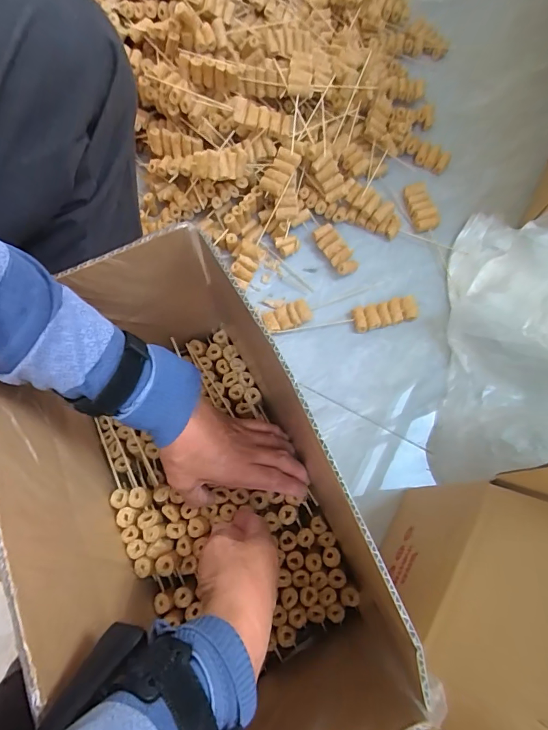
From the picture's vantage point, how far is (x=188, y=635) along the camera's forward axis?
244mm

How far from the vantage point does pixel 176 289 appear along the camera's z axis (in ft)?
1.38

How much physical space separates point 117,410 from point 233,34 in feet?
2.33

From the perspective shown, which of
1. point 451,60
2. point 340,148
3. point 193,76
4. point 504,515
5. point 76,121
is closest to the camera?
point 76,121

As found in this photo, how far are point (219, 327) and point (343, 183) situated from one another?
0.37 meters

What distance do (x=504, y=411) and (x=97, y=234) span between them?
20.66 inches

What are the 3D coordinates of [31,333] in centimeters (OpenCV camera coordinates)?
(-16.4, -2.1, 28.0)

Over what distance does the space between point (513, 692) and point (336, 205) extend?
0.66 meters

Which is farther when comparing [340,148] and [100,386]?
[340,148]

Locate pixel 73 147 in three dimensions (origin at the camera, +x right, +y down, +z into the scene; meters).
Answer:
(-0.146, -0.158, 0.301)

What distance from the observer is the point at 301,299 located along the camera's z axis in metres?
0.67

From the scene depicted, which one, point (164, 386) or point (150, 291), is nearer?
point (164, 386)

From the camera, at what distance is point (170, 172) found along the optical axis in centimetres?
67.9

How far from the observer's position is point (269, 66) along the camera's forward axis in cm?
66.5

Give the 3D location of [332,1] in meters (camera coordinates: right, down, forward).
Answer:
(0.114, -0.701, 0.800)

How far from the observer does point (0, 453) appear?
0.30 m

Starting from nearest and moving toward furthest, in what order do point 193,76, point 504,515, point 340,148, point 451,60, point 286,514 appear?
point 504,515 → point 286,514 → point 193,76 → point 340,148 → point 451,60

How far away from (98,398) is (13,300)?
9.4 centimetres

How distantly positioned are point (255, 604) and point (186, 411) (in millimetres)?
161

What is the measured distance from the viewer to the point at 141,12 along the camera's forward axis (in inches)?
25.84

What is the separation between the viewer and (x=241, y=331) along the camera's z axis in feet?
1.71

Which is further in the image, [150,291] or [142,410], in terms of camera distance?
[150,291]

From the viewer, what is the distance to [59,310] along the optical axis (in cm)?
28.7
